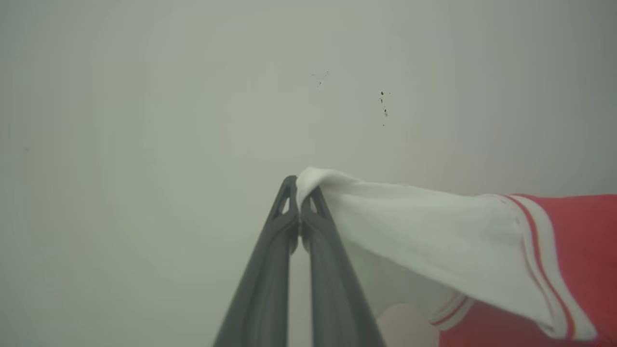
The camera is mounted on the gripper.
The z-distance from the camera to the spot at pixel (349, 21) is 47.9 cm.
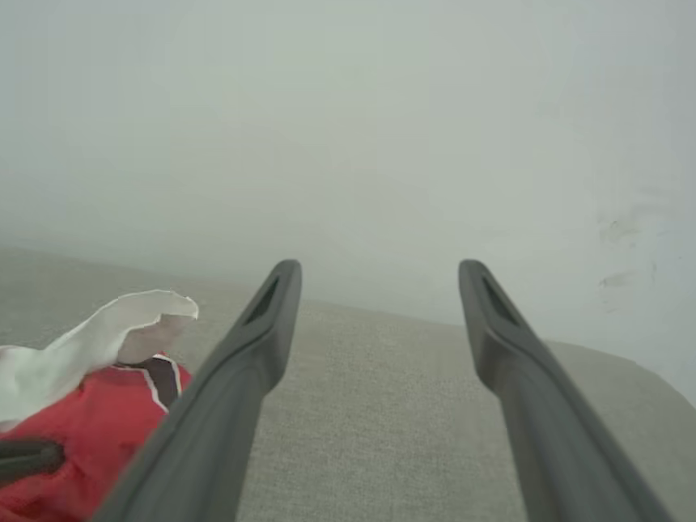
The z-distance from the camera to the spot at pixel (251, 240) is 64.4 cm.
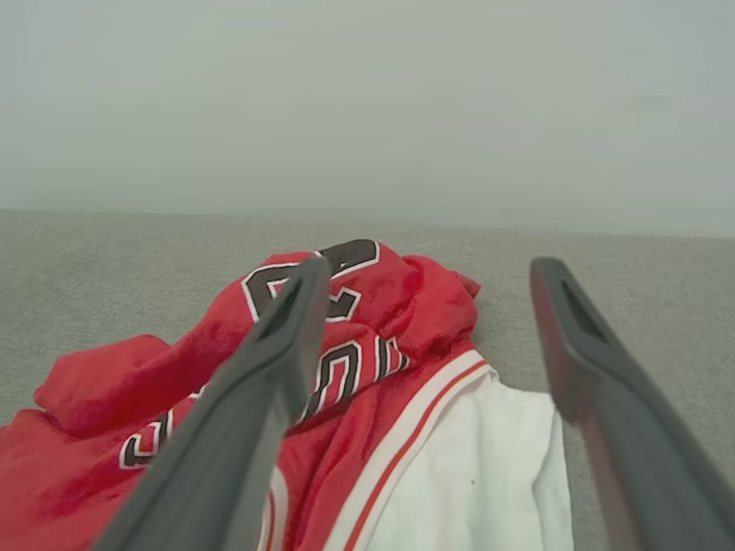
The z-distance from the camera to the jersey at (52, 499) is 25.4 cm.
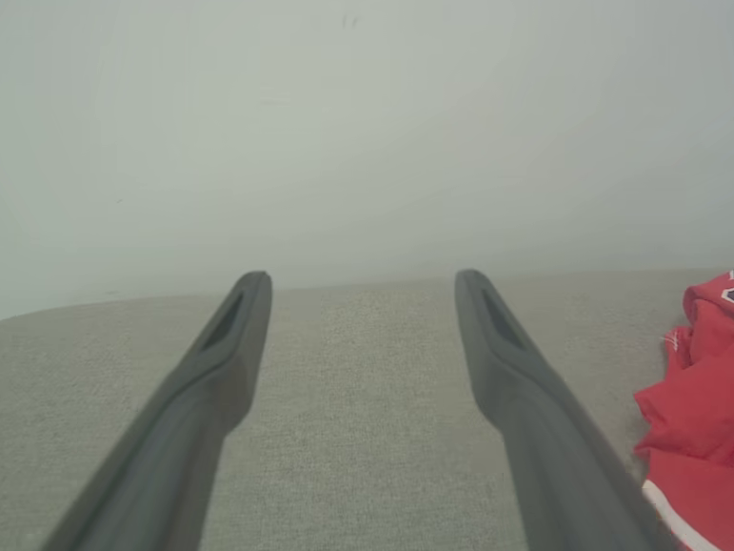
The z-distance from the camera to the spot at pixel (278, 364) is 36.1 cm.
